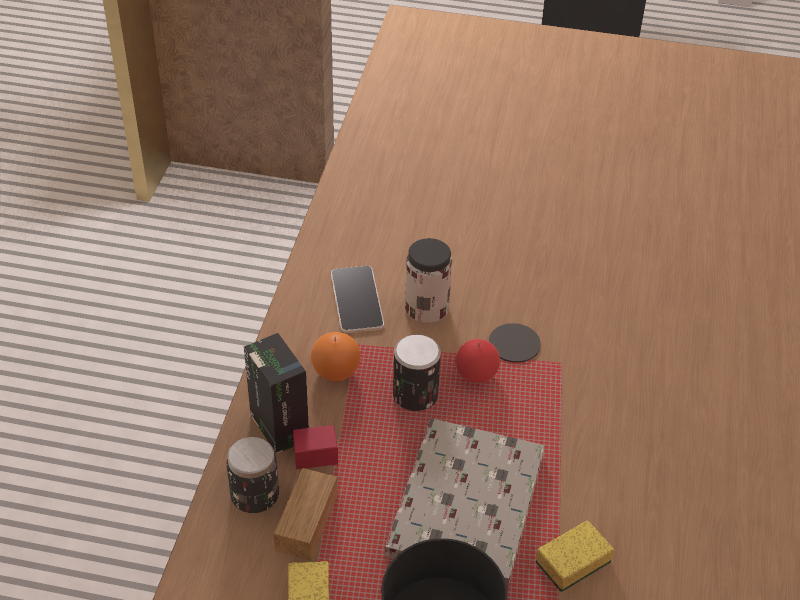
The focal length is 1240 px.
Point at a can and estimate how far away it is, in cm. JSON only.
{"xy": [416, 372], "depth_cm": 193.1}
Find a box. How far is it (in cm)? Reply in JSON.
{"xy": [468, 492], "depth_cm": 185.8}
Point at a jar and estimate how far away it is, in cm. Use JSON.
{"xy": [428, 280], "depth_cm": 206.4}
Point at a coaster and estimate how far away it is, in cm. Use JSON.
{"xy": [515, 342], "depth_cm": 211.0}
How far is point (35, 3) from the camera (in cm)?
448.8
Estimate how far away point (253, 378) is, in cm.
189.2
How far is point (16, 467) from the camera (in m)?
3.02
